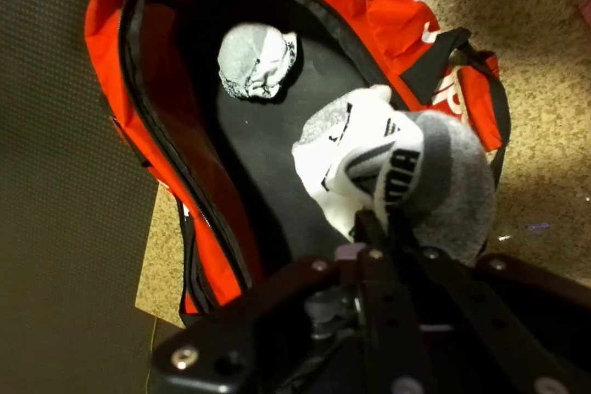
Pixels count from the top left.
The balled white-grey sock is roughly 8.6 cm across.
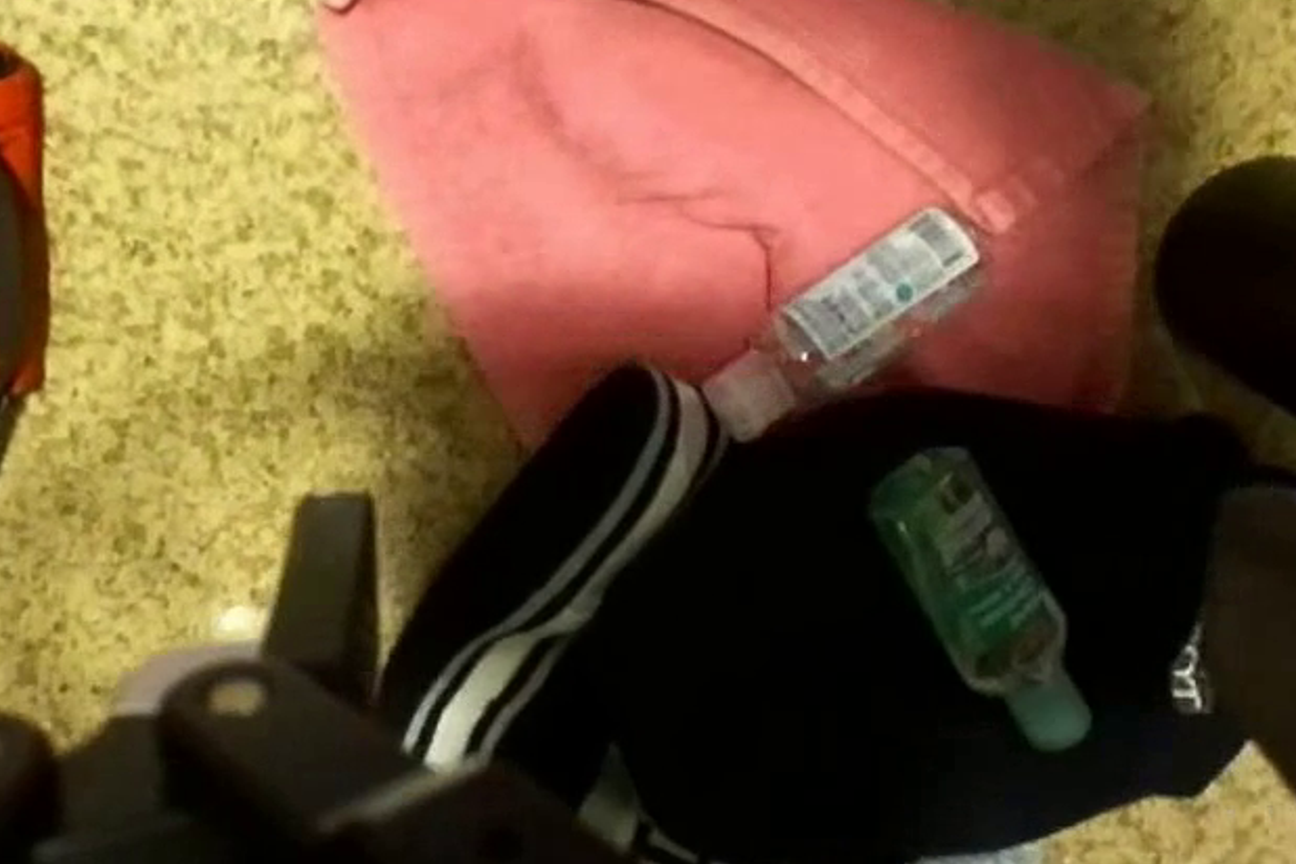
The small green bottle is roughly 3.9 cm across.
